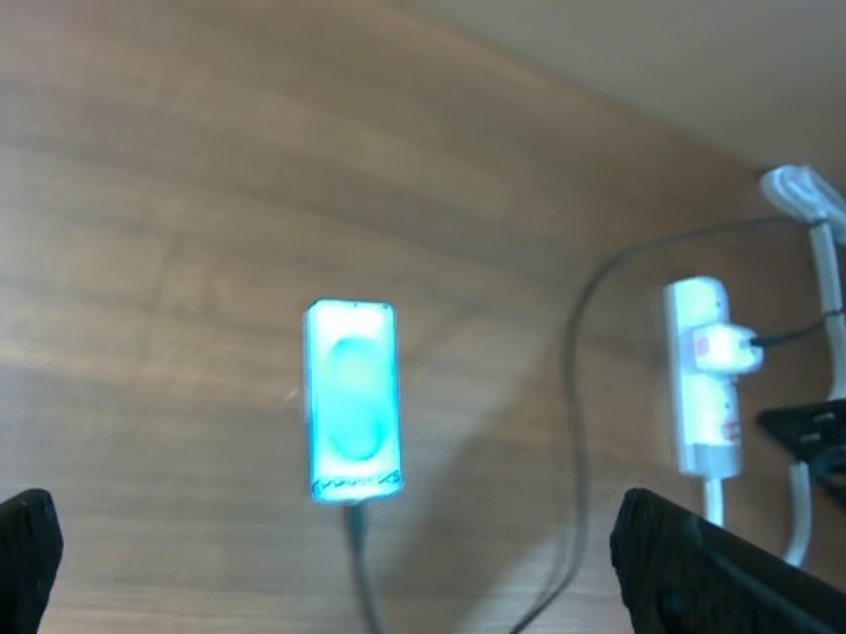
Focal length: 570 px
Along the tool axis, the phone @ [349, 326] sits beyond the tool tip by 31.0 cm.
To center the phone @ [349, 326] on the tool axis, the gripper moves 0.6 cm right and 12.1 cm down.
